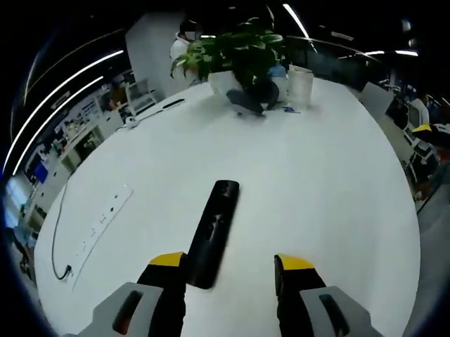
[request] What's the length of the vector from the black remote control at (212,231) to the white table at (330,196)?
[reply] 17.8 cm
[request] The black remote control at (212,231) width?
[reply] 3.9 cm
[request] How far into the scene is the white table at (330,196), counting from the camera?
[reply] 19.1 cm
